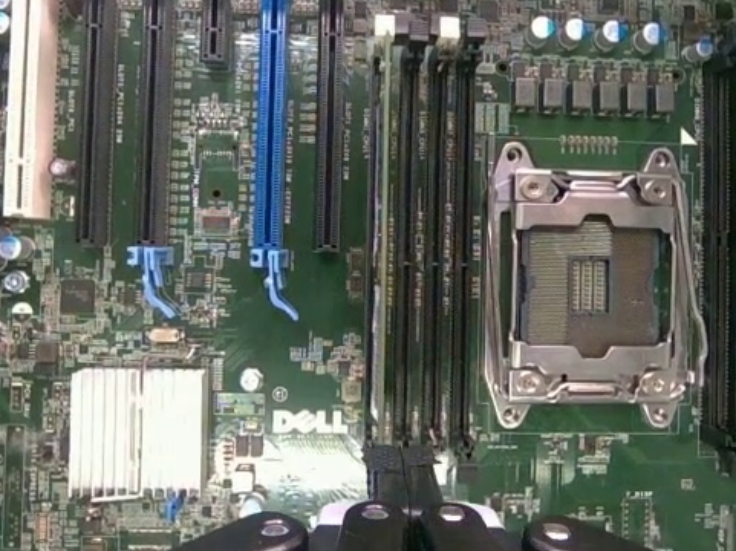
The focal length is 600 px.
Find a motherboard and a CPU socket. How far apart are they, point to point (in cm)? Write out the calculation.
Motherboard: pixel (438, 158), depth ≈ 21.8 cm
CPU socket: pixel (591, 294), depth ≈ 21.9 cm
Difference in the image plane ≈ 7.5 cm
Depth difference = 21.9 - 21.8 = 0.1 cm
Total distance = sqrt(difference in the image plane^2 + depth difference^2) = sqrt(7.5^2 + 0.1^2) = 7.5 cm
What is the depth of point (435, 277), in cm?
21.6
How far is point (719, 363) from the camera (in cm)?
21.9
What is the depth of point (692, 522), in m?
0.221
